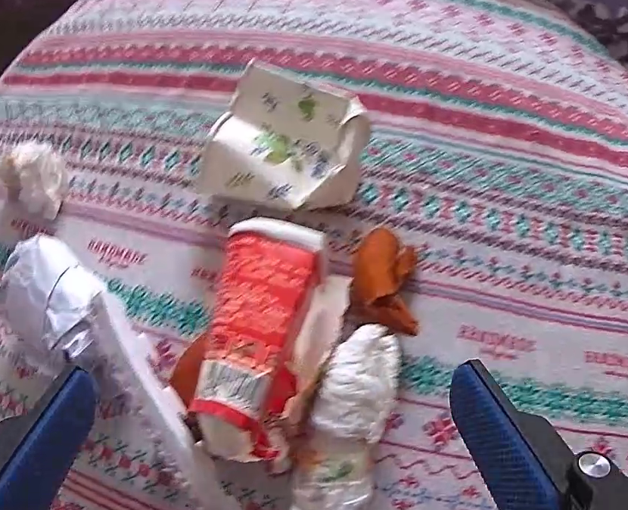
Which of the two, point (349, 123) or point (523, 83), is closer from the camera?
point (349, 123)

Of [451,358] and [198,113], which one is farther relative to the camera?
[198,113]

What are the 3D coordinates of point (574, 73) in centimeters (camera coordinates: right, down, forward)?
(20.1, -13.4, 29.4)

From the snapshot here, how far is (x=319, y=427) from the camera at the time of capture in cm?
16.6

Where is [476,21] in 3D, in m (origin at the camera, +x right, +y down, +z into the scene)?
(0.132, -0.183, 0.321)

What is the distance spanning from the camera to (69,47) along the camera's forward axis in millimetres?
343

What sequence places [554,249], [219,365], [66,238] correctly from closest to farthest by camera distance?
[219,365], [554,249], [66,238]

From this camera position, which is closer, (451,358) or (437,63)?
(451,358)

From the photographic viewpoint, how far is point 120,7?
36.1 centimetres

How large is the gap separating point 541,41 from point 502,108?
0.11 metres

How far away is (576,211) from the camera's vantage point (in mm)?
240

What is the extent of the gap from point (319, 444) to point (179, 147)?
19.8 centimetres

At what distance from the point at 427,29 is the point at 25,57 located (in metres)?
0.36

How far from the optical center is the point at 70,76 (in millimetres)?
325

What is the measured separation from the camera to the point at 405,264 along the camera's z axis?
0.22 metres

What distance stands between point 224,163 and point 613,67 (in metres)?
0.34

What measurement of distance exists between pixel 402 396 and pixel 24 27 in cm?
77.5

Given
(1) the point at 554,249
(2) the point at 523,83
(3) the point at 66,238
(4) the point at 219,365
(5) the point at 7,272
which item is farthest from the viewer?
(2) the point at 523,83

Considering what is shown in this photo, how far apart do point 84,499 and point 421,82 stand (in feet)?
1.02

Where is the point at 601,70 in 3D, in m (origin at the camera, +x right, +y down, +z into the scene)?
(0.243, -0.149, 0.311)

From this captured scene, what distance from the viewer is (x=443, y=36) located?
306mm

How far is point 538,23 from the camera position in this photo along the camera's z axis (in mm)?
326

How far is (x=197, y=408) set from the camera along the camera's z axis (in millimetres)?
159
